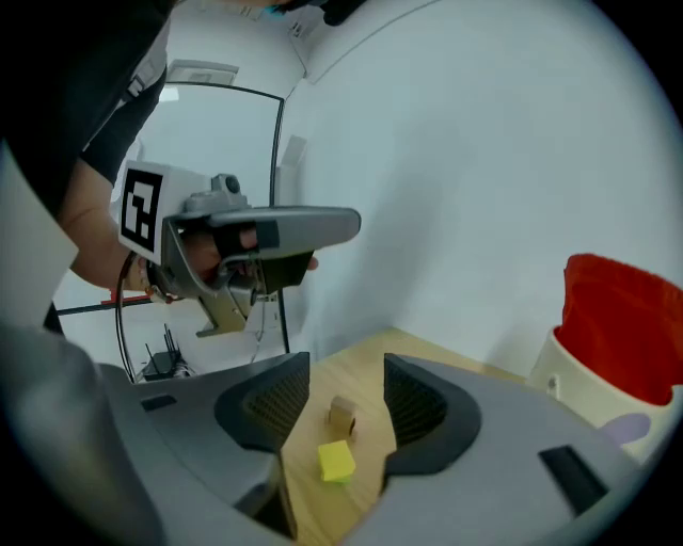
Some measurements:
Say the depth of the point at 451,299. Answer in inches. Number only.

14.1

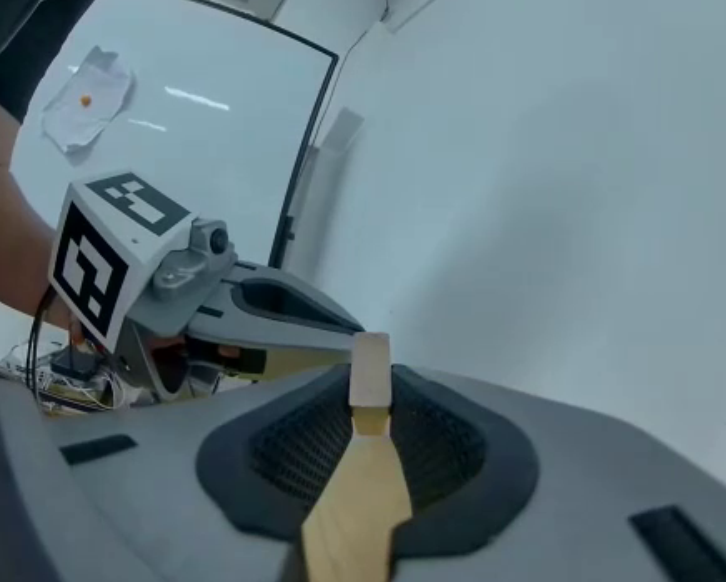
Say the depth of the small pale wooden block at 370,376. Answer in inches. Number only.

4.4

